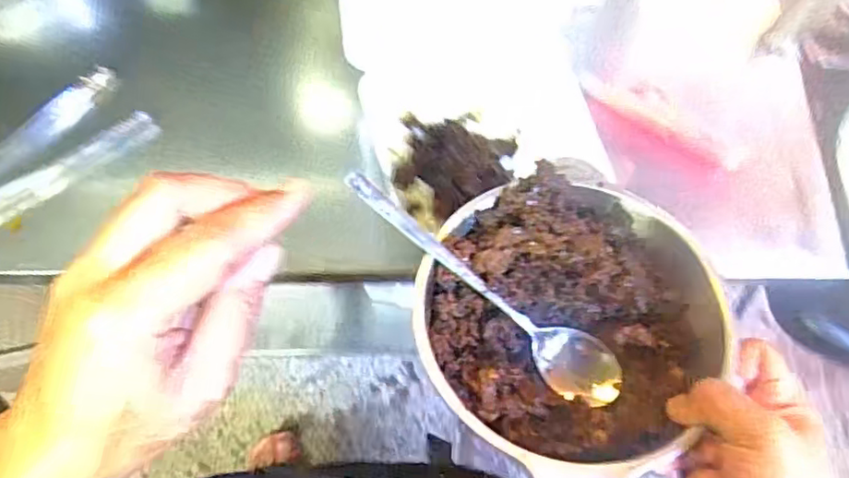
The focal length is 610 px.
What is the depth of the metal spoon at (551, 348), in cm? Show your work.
Opposite edges: (356, 171), (592, 406)
Actual span across the view ≈ 19.9 cm
Apparent span = sqrt((592 - 356)^2 + (406 - 171)^2) = 333 px
Depth = focal length * actual span / apparent span = 610 * 19.9 / 333 = 36.5 cm
